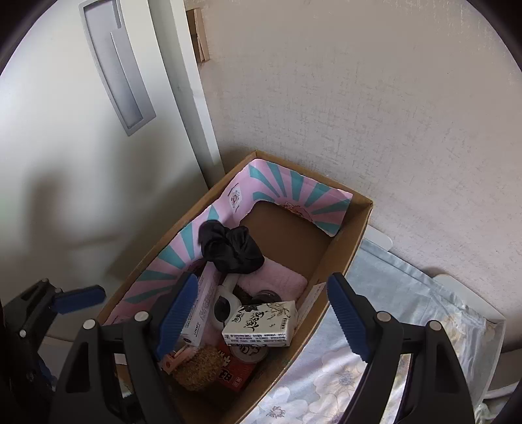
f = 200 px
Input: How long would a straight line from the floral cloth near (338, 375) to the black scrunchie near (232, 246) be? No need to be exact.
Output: Approximately 9 in.
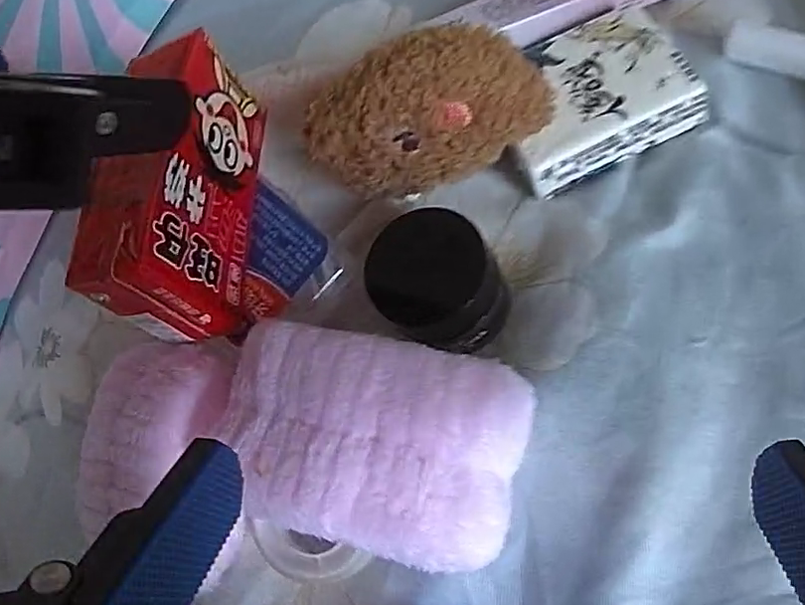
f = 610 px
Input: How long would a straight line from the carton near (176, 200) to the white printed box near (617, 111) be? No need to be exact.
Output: Approximately 5 in.
